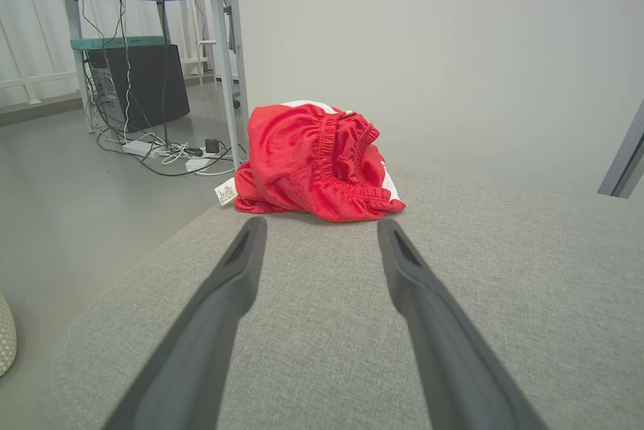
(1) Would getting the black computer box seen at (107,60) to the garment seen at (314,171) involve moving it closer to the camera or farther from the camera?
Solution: Closer.
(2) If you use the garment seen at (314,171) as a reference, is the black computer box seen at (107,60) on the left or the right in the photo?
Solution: Left.
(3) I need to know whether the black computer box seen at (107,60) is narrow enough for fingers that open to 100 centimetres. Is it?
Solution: Yes.
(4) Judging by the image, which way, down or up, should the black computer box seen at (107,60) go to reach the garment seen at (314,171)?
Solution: Down.
